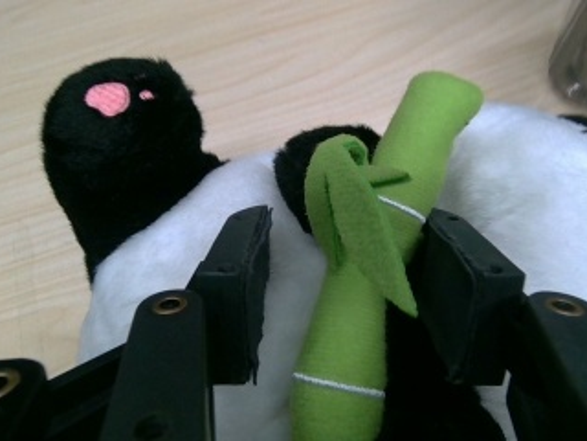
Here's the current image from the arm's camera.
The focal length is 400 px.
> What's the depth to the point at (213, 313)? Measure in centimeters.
roughly 7.1 cm
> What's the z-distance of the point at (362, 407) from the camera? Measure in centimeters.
roughly 7.2 cm
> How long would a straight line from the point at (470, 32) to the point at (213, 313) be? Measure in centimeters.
roughly 27.4 cm
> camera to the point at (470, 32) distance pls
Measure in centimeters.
roughly 26.3 cm
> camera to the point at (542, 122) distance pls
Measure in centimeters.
roughly 10.4 cm
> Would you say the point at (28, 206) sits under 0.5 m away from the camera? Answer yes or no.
yes
